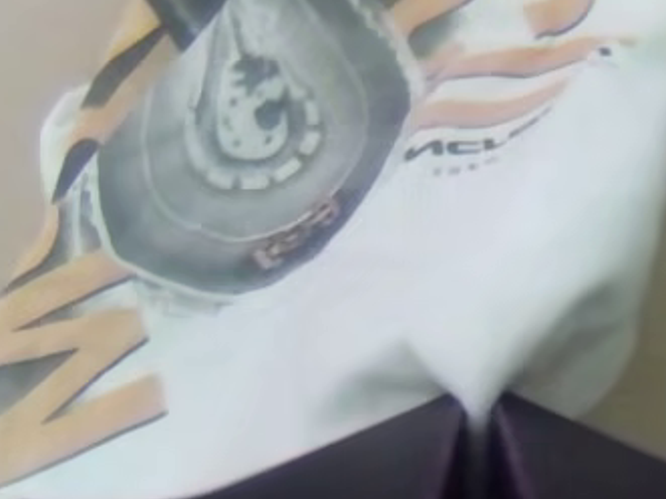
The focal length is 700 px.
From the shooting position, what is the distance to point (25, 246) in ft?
1.16

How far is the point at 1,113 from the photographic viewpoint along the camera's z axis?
383 mm

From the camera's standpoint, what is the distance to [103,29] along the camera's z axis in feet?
1.29

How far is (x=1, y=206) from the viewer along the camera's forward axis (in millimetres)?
363
